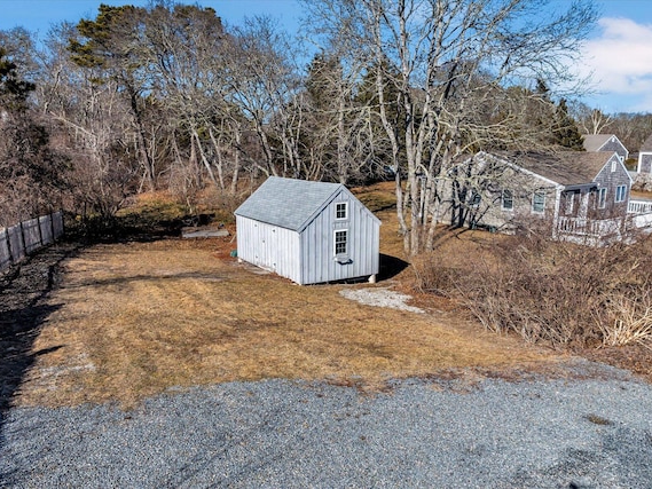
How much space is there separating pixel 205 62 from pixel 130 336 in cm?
2333

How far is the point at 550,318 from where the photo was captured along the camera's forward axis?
1214 cm

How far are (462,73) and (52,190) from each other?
59.7ft

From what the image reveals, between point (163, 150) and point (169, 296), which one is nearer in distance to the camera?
point (169, 296)

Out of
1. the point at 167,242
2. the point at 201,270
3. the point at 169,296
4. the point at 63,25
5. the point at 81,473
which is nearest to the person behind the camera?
the point at 81,473

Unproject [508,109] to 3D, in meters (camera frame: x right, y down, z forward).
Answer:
(8.45, -6.27, 23.43)

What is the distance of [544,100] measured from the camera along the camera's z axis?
22.5 metres

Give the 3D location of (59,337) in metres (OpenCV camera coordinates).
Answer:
(-5.65, 1.96, 10.65)

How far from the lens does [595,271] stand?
11.9m

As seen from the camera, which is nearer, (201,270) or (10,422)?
(10,422)

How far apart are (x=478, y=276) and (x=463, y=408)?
6503 mm

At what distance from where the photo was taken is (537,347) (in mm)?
11806

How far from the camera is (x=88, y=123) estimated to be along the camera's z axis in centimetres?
4090

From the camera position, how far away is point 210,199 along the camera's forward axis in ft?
114

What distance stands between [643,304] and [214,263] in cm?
1547

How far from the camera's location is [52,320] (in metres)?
11.8

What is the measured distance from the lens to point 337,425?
24.6ft

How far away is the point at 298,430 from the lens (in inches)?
289

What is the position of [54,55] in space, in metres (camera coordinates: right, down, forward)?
(-22.80, -15.88, 42.30)

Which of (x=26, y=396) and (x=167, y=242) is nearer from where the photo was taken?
(x=26, y=396)

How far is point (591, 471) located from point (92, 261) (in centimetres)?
1817

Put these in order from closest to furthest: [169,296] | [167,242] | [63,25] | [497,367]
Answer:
[497,367]
[169,296]
[167,242]
[63,25]

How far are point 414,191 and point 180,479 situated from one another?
1897 centimetres
